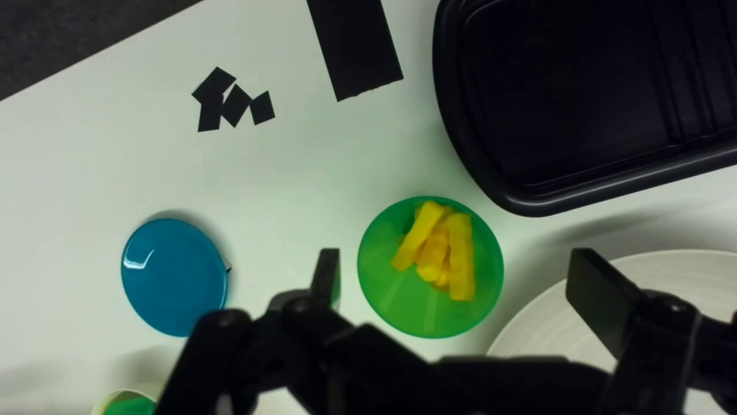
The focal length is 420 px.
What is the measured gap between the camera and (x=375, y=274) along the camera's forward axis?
249mm

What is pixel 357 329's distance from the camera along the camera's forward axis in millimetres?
97

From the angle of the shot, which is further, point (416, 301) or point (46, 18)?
point (46, 18)

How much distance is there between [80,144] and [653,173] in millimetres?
419

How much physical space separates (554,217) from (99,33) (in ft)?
4.464

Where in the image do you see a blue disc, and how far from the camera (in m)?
(172,276), 0.344 m

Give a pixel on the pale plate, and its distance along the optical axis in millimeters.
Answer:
(679, 276), 253 millimeters

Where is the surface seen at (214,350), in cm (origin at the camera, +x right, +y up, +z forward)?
(-3.6, -3.2, 9.6)

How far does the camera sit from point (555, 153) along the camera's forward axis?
0.898ft

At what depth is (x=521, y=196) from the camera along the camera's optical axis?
0.840 feet

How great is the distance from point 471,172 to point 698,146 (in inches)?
5.07

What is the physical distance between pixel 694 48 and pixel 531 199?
128mm

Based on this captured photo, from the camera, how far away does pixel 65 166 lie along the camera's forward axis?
1.178 feet

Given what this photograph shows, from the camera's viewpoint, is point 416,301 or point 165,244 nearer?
point 416,301

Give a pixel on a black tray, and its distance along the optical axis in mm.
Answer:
(576, 115), 268 mm

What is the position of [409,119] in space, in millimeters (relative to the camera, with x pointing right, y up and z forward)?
(26, 62, 292)

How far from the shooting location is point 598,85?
262 millimetres

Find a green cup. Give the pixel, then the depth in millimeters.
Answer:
(388,288), 250 millimeters

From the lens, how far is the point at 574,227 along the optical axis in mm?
279

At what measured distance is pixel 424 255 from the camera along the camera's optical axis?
0.252 metres

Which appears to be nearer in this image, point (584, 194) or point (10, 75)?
point (584, 194)
